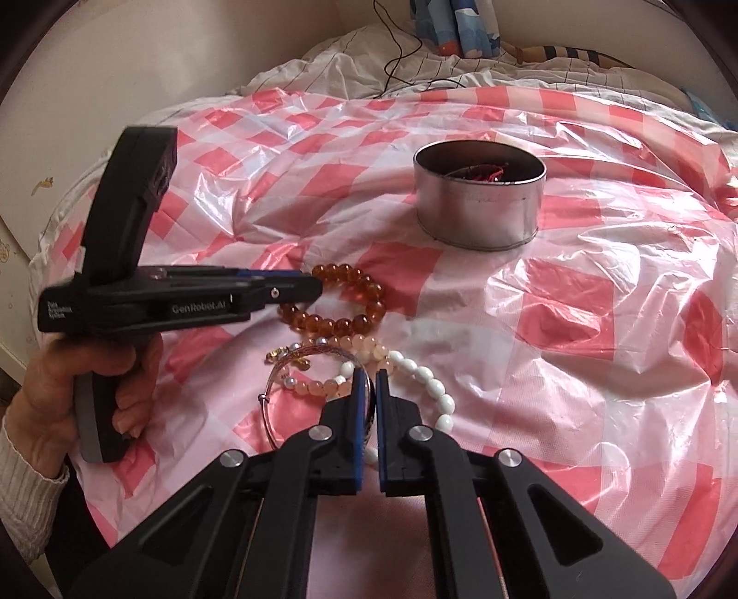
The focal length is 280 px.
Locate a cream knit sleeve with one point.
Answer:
[23,465]

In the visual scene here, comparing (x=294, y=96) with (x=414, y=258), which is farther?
(x=294, y=96)

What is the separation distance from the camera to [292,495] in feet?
0.175

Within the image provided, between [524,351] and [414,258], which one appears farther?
[414,258]

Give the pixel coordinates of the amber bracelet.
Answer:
[342, 299]

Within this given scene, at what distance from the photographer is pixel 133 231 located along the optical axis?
0.096m

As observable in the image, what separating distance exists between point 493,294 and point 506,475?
0.337 feet

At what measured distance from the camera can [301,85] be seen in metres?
0.504

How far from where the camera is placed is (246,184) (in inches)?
13.16

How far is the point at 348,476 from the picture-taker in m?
0.065

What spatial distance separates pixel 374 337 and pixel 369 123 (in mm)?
397

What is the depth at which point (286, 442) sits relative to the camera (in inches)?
2.83

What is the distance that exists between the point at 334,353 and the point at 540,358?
0.111 metres

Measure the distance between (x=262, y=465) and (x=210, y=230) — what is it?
0.317 meters

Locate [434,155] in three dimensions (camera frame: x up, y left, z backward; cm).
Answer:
(12.6, -5.3, -20.3)

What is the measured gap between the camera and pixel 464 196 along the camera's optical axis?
0.155 meters

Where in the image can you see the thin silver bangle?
(277, 382)

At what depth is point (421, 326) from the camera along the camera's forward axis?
0.496 ft

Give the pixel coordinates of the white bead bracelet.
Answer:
[429, 387]

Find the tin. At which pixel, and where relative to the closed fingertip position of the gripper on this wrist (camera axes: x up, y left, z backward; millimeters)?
[480, 202], offset (100, -64, -23)

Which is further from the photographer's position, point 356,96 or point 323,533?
point 356,96

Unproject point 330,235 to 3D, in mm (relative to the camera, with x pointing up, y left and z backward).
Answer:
(61, 32, -227)
